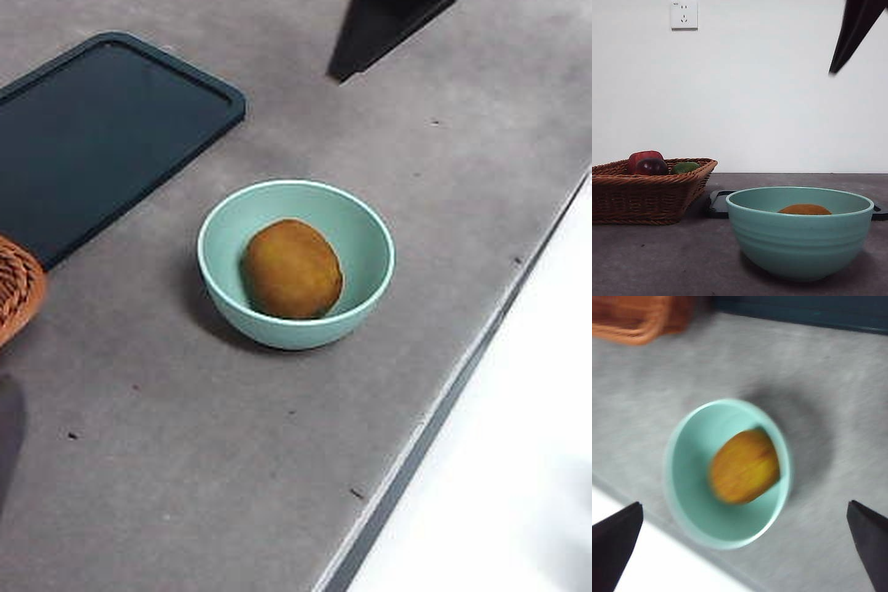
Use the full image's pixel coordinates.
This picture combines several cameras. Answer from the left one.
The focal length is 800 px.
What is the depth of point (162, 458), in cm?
43.7
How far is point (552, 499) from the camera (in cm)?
44.2
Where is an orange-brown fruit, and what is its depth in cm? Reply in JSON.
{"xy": [290, 269], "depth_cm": 48.9}
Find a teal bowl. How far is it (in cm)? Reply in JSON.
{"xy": [227, 276], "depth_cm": 51.2}
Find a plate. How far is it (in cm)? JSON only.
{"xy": [66, 138], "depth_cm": 61.2}
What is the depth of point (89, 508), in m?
0.413
